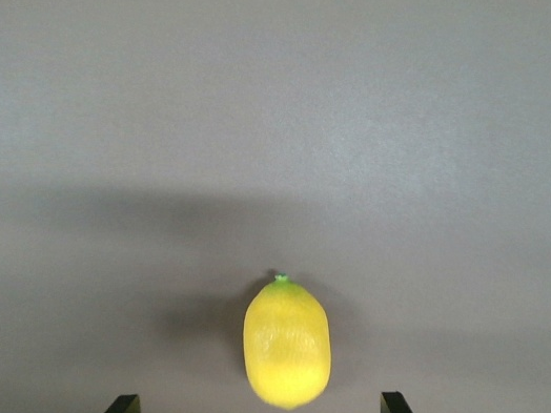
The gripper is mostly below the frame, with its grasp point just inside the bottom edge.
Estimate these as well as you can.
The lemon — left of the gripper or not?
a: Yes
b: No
b
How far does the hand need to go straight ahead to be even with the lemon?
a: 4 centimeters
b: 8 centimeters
b
